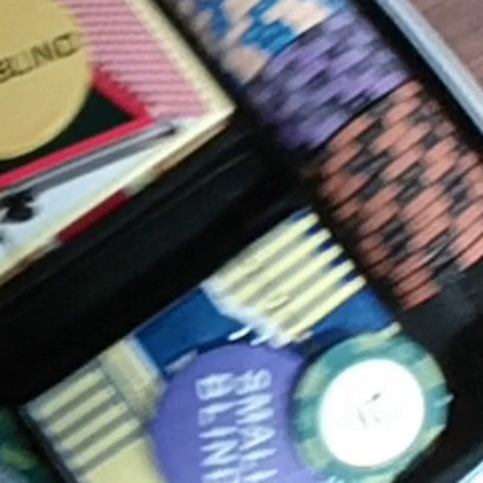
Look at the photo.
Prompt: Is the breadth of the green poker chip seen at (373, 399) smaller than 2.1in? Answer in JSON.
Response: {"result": true}

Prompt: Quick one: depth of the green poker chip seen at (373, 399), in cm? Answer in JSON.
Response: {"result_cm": 16.3}

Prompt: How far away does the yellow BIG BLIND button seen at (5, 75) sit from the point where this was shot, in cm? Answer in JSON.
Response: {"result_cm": 16.8}

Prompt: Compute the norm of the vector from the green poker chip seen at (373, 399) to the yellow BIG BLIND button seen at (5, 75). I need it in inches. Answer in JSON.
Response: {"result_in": 4.9}

